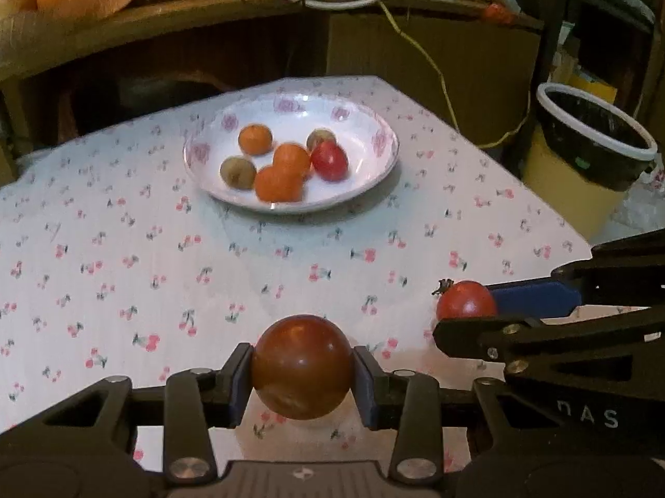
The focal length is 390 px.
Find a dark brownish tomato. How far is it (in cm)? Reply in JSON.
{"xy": [302, 373], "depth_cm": 12.3}
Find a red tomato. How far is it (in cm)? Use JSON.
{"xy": [329, 161], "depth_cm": 29.4}
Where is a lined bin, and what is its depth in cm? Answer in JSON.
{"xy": [595, 137], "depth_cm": 43.7}
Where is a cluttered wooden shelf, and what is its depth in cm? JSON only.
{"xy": [195, 23], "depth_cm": 36.0}
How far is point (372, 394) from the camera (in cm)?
9.9
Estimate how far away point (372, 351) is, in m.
0.212
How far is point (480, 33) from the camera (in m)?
0.482
